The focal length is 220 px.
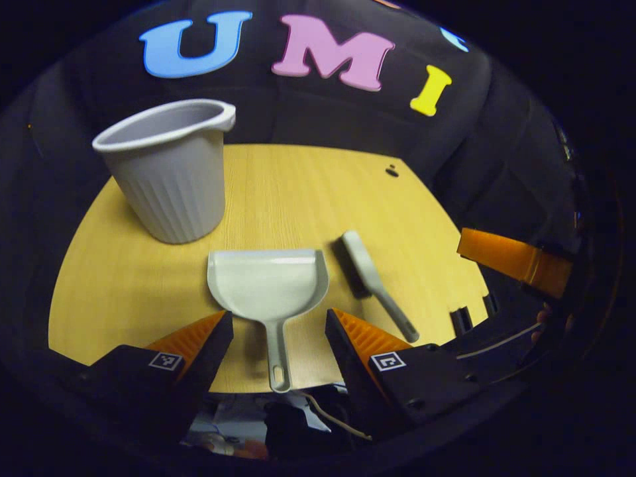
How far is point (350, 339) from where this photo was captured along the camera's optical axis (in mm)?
102

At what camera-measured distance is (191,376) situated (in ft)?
0.177

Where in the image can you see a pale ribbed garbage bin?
[171, 175]

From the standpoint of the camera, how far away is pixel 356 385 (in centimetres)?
7.7

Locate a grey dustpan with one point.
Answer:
(267, 281)

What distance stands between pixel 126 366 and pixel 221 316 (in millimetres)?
77

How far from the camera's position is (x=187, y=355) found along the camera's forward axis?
6.3 cm

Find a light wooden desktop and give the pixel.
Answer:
[277, 199]

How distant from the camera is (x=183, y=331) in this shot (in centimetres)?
8.5

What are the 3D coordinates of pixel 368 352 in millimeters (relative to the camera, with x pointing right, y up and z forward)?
(28, -62, 88)

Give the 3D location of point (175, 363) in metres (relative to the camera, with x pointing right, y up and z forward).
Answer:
(-0.050, -0.055, 0.053)

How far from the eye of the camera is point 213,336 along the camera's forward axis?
8.8 centimetres

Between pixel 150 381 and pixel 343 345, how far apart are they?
9.5cm

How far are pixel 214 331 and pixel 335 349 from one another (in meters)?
0.073

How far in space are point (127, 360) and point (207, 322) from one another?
0.061 metres

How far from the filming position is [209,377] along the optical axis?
0.071 m

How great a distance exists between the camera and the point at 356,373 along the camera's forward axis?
81 mm

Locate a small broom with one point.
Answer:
(376,281)
